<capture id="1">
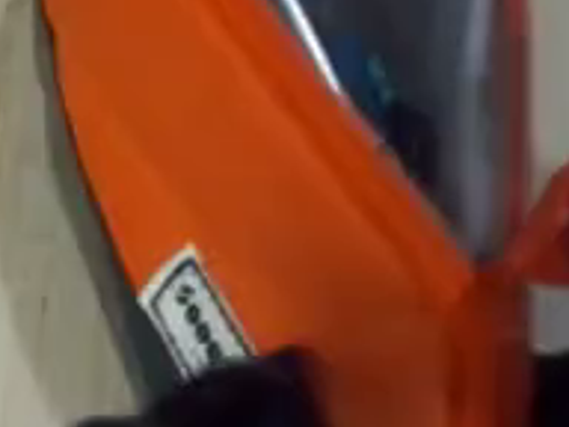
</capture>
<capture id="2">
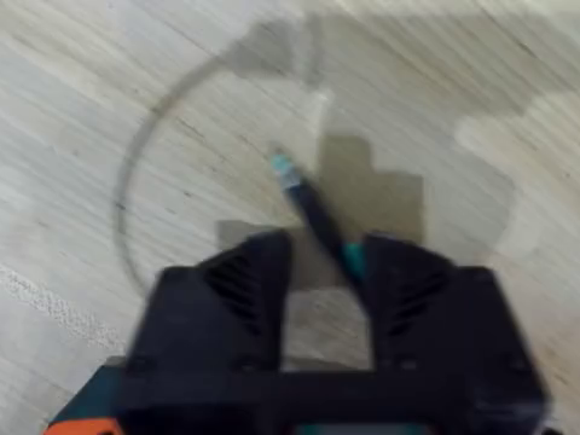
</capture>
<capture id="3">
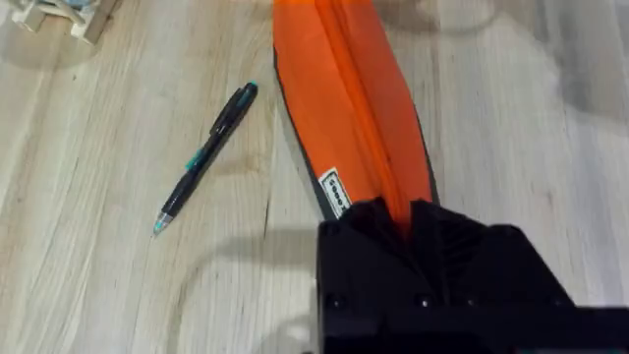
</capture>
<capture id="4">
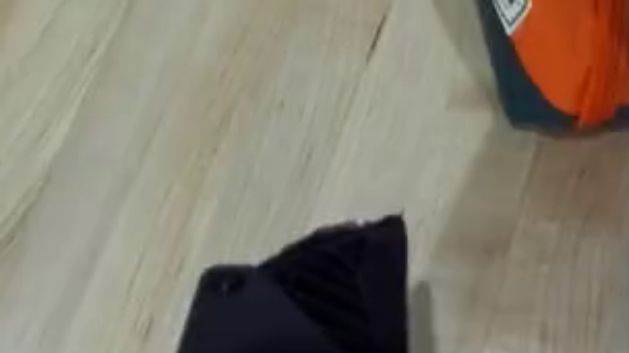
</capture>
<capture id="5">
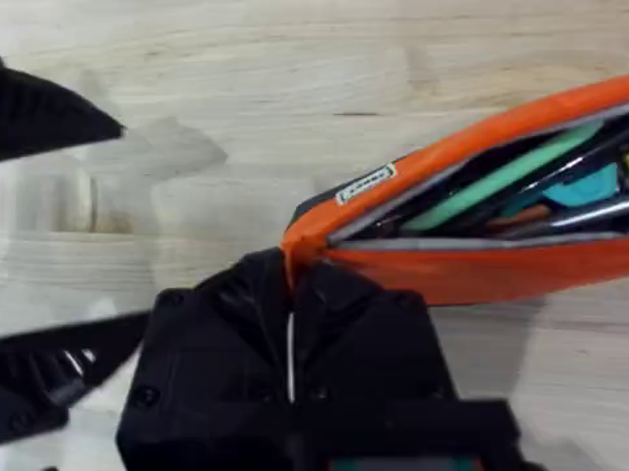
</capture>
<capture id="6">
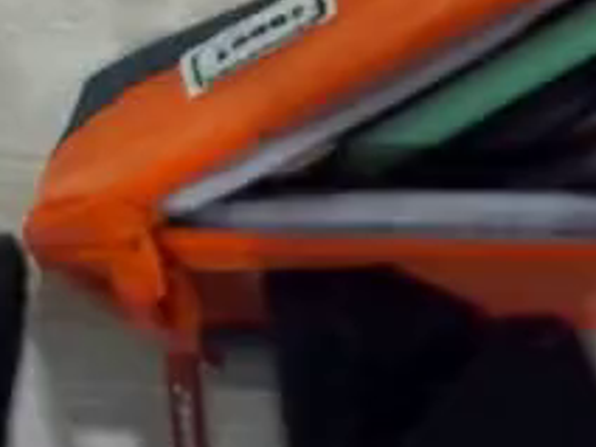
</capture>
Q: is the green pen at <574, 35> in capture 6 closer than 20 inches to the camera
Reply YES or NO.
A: YES
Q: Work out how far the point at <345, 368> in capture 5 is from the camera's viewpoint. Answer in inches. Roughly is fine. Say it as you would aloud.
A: Five inches
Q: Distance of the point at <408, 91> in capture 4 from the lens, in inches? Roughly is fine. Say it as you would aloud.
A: Fourteen inches
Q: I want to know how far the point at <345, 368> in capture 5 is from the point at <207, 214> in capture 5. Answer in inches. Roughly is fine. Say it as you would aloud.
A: Ten inches
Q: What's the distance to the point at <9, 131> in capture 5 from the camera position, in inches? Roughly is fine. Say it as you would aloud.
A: Nine inches
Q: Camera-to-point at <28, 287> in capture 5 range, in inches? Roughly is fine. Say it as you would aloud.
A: Fifteen inches
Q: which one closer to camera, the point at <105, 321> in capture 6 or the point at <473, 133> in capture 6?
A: The point at <473, 133> in capture 6
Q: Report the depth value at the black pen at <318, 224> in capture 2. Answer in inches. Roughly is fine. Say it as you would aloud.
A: Eight inches
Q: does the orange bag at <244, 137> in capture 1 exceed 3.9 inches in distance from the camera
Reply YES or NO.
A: YES
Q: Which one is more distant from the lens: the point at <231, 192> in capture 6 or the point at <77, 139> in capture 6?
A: The point at <77, 139> in capture 6
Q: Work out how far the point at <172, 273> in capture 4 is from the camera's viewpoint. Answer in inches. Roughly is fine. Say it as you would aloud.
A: Fourteen inches
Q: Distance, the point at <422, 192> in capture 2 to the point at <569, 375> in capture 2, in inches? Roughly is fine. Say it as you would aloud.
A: Five inches
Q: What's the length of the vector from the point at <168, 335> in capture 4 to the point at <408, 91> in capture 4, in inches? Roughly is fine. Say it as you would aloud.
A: Six inches
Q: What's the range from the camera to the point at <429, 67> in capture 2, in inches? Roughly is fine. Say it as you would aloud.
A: Seven inches
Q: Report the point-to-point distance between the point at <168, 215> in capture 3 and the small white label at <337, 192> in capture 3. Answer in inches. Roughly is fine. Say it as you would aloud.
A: Six inches
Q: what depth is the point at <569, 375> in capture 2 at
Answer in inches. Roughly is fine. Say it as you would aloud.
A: Nine inches
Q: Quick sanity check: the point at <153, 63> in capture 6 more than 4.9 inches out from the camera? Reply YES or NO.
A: YES
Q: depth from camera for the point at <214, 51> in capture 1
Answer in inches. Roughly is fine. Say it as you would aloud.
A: Eight inches
